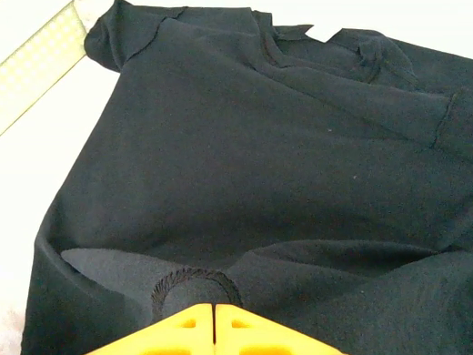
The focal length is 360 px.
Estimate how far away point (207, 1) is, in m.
0.565
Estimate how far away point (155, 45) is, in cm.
48.7
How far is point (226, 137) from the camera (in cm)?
42.5
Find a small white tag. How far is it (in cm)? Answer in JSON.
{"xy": [322, 32], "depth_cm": 48.1}
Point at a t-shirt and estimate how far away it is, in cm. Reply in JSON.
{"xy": [299, 180], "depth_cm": 38.2}
